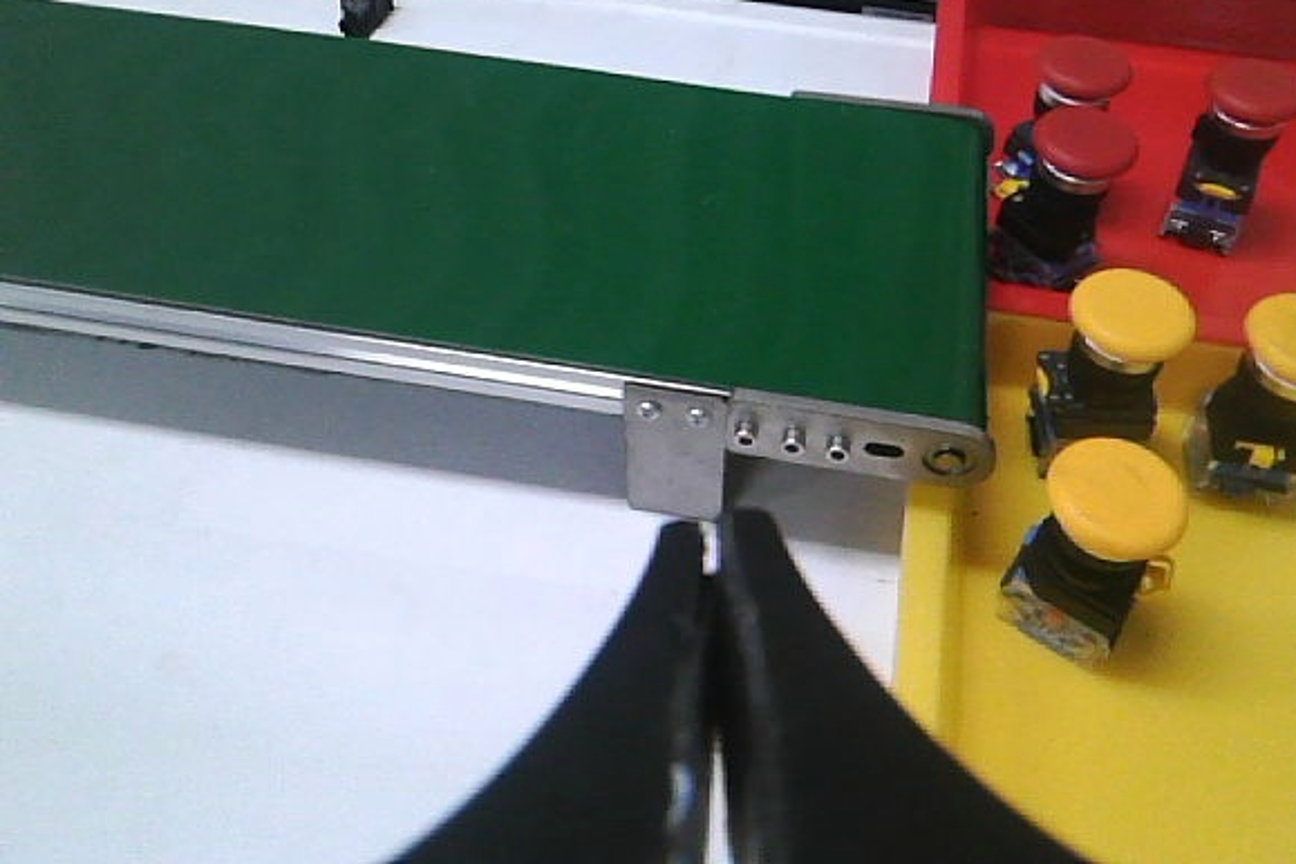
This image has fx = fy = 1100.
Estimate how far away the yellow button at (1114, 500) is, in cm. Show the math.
Physical span ≈ 3.6 cm
Opposite edges: (1050, 500), (1185, 500)
Span in the image = 1185 - 1050 = 135 px
Depth = focal length × physical span / span in the image = 1100 × 3.6 / 135 = 29.3 cm
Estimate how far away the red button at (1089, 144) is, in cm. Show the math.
Physical span ≈ 3.6 cm
Opposite edges: (1035, 144), (1135, 144)
Span in the image = 1135 - 1035 = 100 px
Depth = focal length × physical span / span in the image = 1100 × 3.6 / 100 = 39.6 cm
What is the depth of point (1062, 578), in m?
0.33
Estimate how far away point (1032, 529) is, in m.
0.35
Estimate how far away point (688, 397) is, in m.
0.34
